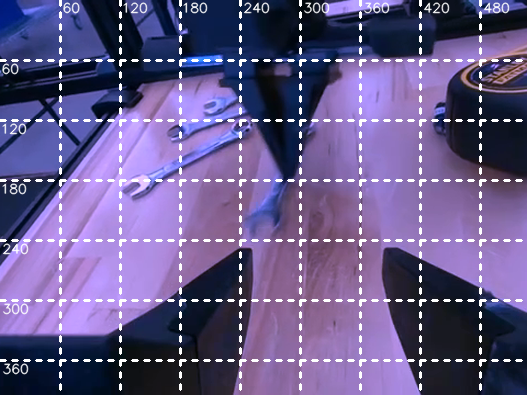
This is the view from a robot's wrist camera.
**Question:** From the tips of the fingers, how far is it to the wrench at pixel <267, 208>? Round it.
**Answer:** ~0.14 m.

